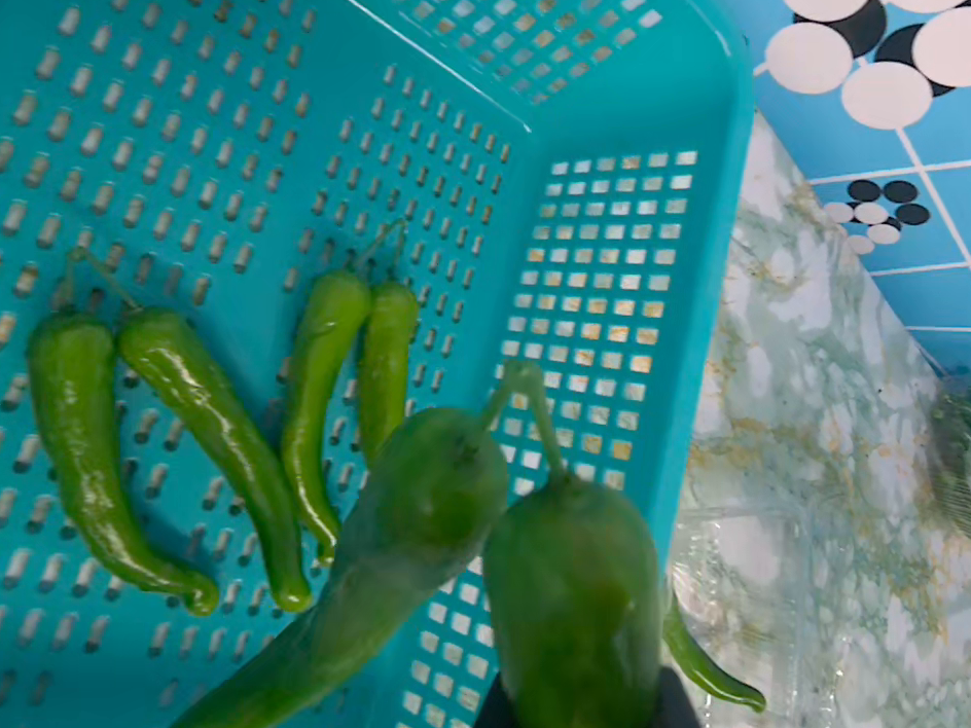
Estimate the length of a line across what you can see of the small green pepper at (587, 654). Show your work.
Real size ≈ 1.9 cm
Opposite edges: (500, 666), (661, 645)
Size in pixels = √((661 - 500)² + (666 - 645)²) = 162 px
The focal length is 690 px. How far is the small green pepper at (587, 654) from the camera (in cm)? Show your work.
Distance from the camera = focal length · real size / size in pixels = 690 · 1.9 / 162 = 8.1 cm
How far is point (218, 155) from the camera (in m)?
0.259
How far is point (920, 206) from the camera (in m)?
0.522
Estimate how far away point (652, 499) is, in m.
0.252
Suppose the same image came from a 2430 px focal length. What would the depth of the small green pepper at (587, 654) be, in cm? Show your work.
Distance from the camera = focal length · real size / size in pixels = 2430 · 1.9 / 162 = 28.5 cm
